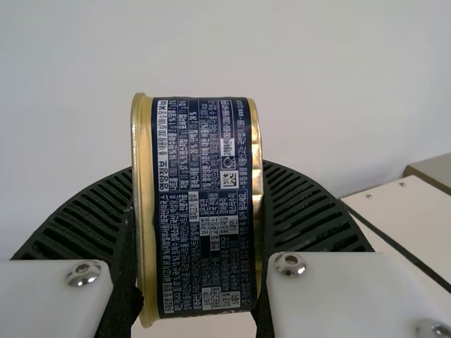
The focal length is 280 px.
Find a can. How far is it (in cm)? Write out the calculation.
Position in the image: (196, 146)
Edge pixels: (195, 98), (202, 315)
Span in the image = √((202 - 195)² + (315 - 98)²) = 217 px
Real span ≈ 8.1 cm
Depth = focal length × real span / span in the image = 280 × 8.1 / 217 = 10.5 cm
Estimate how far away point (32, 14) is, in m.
0.265
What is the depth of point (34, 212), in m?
0.371
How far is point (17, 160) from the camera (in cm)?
33.3
